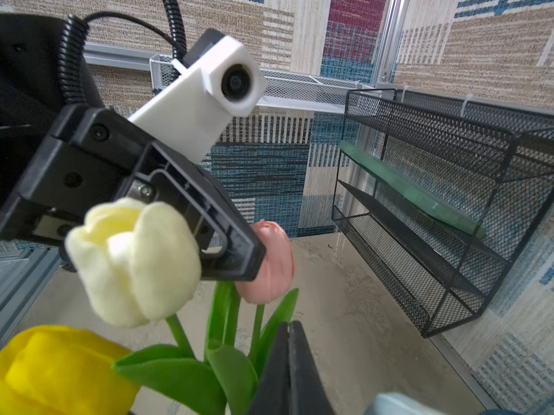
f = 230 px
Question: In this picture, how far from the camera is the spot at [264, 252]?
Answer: 10.9 centimetres

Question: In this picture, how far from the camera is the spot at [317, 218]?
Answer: 74.7 centimetres

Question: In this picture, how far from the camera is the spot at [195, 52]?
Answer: 15.2 centimetres

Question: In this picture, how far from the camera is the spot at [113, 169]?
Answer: 12.2 centimetres

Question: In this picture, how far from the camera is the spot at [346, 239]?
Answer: 70.0 centimetres

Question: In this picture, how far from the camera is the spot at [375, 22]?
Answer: 52.2 centimetres

